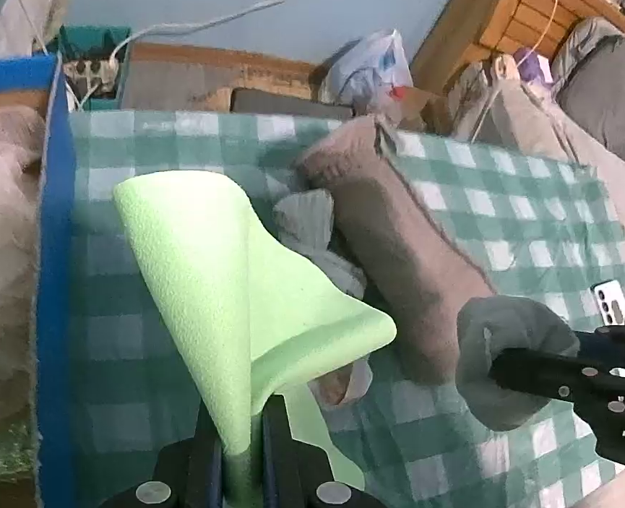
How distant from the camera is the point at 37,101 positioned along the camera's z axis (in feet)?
0.73

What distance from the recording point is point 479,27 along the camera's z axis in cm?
111.0

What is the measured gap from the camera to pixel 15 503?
0.600 ft

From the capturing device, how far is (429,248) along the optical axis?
0.33m

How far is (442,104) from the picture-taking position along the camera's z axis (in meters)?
1.31

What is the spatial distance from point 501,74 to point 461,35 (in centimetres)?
19.0

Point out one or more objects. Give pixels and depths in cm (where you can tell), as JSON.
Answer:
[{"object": "light green cloth", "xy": [212, 275], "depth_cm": 10.3}, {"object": "cardboard box", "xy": [53, 254]}]

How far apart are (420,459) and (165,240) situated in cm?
26.8

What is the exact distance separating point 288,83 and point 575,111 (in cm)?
96.0

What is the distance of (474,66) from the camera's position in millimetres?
1188

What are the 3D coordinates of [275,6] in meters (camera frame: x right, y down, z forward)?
(-0.083, -0.758, 1.199)

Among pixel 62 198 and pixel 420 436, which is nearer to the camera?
pixel 62 198

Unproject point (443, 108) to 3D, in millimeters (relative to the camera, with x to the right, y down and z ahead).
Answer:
(422, -456, 1306)

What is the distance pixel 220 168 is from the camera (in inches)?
13.36

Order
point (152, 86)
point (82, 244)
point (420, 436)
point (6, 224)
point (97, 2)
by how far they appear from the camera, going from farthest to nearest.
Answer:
point (152, 86), point (97, 2), point (420, 436), point (82, 244), point (6, 224)

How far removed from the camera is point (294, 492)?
0.08 meters

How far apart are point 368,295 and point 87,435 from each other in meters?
0.21

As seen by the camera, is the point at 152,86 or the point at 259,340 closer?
the point at 259,340
